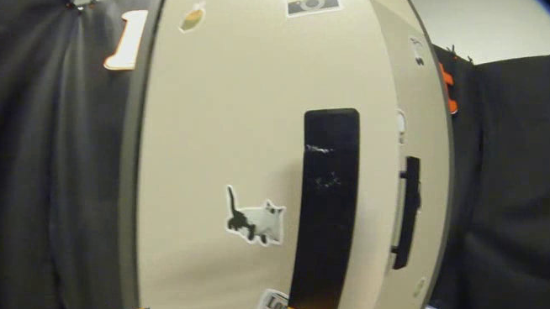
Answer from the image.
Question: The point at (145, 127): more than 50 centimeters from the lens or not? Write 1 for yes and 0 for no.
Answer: 0

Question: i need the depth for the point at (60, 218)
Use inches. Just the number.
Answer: 23.7

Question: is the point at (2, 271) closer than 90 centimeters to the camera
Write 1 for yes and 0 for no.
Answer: 1

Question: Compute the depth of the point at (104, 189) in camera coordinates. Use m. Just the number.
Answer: 0.684

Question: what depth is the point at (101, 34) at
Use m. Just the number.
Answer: 0.736

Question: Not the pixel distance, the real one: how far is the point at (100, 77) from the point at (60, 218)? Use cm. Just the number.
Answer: 54.0

